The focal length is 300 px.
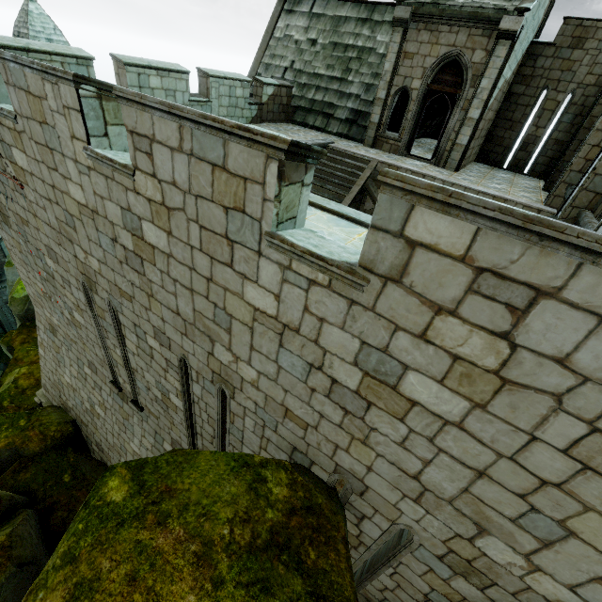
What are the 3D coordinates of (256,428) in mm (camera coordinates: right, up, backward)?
(-735, -2096, -4949)

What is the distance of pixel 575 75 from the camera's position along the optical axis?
1277 centimetres

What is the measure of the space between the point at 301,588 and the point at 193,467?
1.61 meters

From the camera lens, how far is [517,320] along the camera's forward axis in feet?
6.72

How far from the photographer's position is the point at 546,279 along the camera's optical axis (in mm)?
1859

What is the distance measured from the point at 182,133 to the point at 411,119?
12.7 m

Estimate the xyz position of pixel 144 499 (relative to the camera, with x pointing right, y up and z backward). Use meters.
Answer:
(-1.60, -2.03, -3.08)

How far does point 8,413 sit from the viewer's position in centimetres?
1105

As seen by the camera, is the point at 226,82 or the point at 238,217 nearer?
the point at 238,217

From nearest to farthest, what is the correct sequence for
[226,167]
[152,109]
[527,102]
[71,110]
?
1. [226,167]
2. [152,109]
3. [71,110]
4. [527,102]

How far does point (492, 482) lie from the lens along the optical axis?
274 centimetres

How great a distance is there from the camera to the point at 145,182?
3.75 m

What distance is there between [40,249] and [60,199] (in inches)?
110

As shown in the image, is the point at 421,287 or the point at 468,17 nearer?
the point at 421,287

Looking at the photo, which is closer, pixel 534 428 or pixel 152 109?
pixel 534 428

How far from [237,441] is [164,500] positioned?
101 inches

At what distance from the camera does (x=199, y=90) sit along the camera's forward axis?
11.7 metres

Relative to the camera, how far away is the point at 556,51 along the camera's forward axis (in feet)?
41.9

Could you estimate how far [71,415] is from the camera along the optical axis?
458 inches

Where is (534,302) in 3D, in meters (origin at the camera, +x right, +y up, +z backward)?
(1.51, -0.01, -1.95)

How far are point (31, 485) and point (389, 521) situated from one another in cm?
1191

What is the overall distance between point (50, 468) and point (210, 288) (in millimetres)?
11272

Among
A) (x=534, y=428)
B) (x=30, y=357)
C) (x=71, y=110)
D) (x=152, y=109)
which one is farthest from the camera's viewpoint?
(x=30, y=357)
